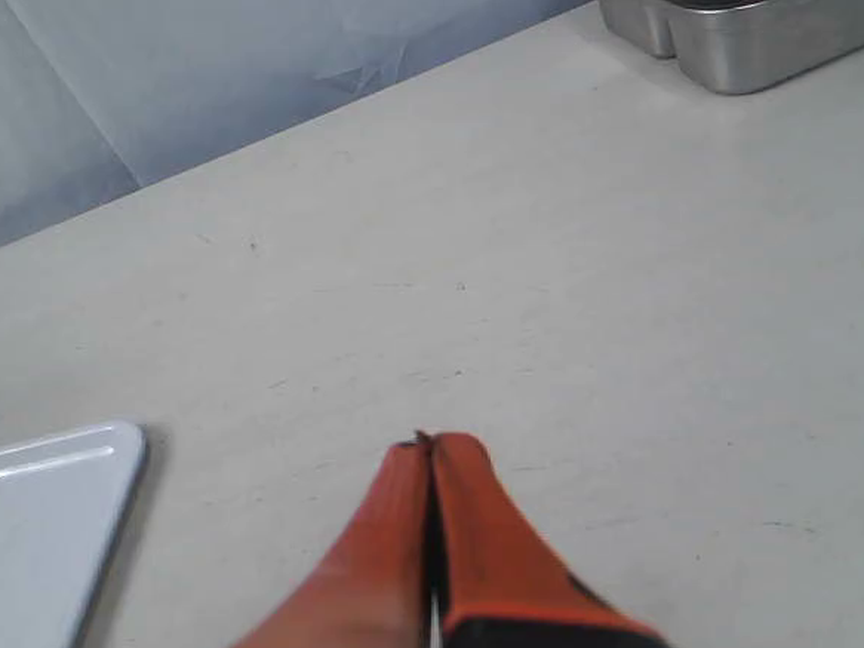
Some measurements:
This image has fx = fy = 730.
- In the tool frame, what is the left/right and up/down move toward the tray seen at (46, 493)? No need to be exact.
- The in-plane displacement from the gripper axis to the tray seen at (46, 493) amounts to 20 centimetres to the left and 16 centimetres down.
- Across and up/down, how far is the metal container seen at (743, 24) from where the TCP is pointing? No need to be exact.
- Go 18 centimetres to the right and 7 centimetres up.
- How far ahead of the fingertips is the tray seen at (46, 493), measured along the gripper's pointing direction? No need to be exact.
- 23 centimetres or so.
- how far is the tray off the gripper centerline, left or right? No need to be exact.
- 20 centimetres to the left, approximately.
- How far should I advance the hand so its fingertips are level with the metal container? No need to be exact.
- Around 35 centimetres to go.
